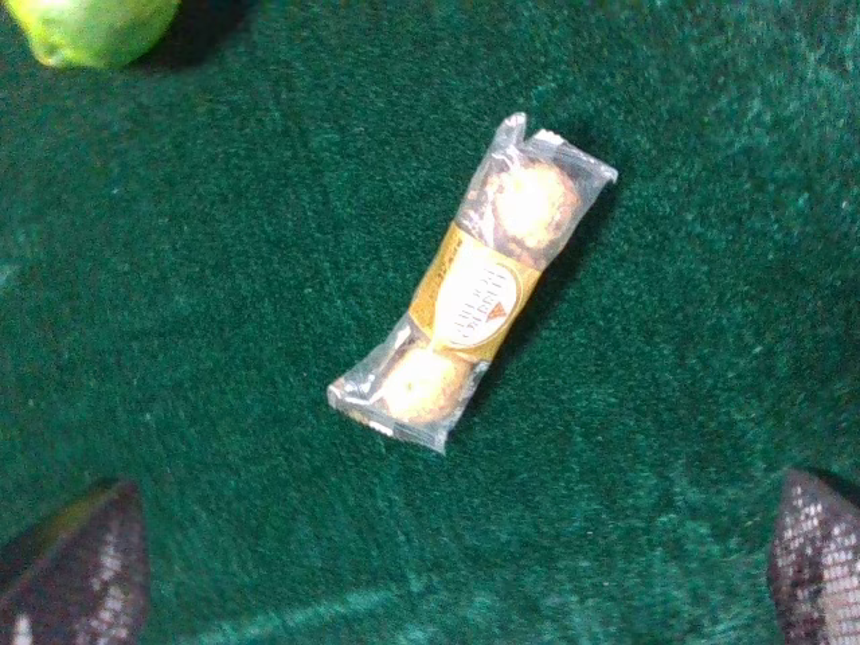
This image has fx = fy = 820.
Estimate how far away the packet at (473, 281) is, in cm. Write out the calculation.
Real size ≈ 13.1 cm
Opposite edges: (379, 430), (563, 140)
Size in pixels = √((563 - 379)² + (430 - 140)²) = 343 px
Distance = focal length · real size / size in pixels = 820 · 13.1 / 343 = 31.3 cm
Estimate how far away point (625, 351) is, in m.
0.328
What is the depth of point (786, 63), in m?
0.304
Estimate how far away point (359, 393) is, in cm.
31.2
